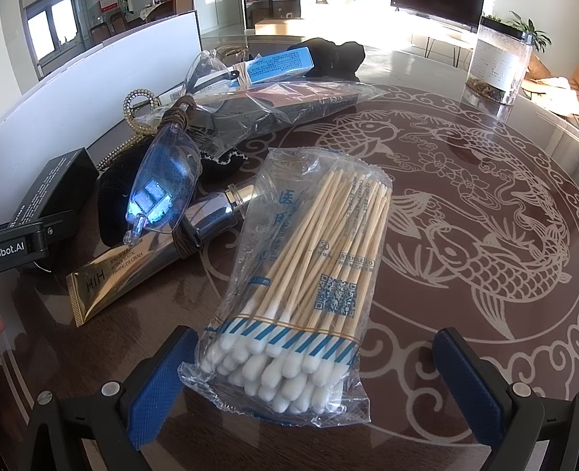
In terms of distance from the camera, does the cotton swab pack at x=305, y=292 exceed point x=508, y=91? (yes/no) no
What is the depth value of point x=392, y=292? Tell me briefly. The depth at point x=392, y=292 is 12.6 cm.
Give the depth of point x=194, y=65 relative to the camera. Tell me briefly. The camera is separated from point x=194, y=65 by 14.9 cm.
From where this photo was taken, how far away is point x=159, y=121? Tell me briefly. The depth of point x=159, y=121 is 15.9 cm.
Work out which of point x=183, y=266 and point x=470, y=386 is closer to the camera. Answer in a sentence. Comparing point x=183, y=266 with point x=470, y=386, the nearer to the camera is point x=470, y=386.
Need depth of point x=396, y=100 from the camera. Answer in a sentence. The distance between the camera and point x=396, y=100 comes out to 25.6 cm.
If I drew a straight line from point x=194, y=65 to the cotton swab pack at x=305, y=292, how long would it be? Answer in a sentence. The cotton swab pack at x=305, y=292 lies at a distance from point x=194, y=65 of about 15.6 cm.
